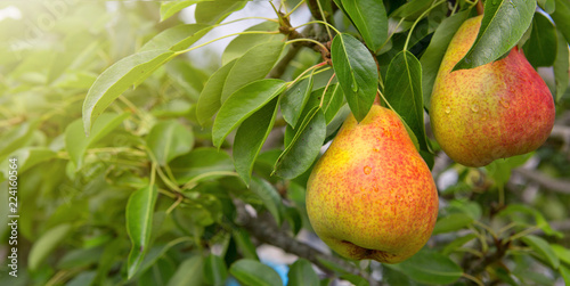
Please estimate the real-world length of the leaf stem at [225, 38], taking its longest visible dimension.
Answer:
The physical length of the leaf stem at [225, 38] comes to roughly 6.8 cm.
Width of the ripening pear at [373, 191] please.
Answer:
The width across the ripening pear at [373, 191] works out to 7.1 cm.
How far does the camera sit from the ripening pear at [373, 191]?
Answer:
From the viewpoint of this photo, the ripening pear at [373, 191] is 35.3 cm away.
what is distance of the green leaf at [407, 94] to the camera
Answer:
Looking through the camera, the green leaf at [407, 94] is about 39.9 cm away.
